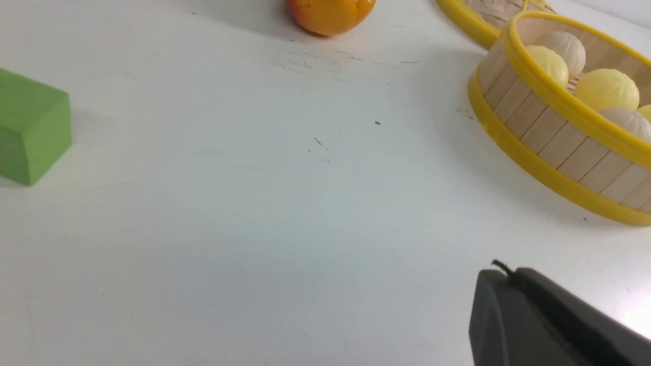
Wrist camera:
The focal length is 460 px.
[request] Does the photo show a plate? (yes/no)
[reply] No.
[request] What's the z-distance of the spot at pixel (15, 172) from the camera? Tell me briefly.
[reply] Along the camera's viewing axis, the spot at pixel (15, 172) is 0.211 m out.
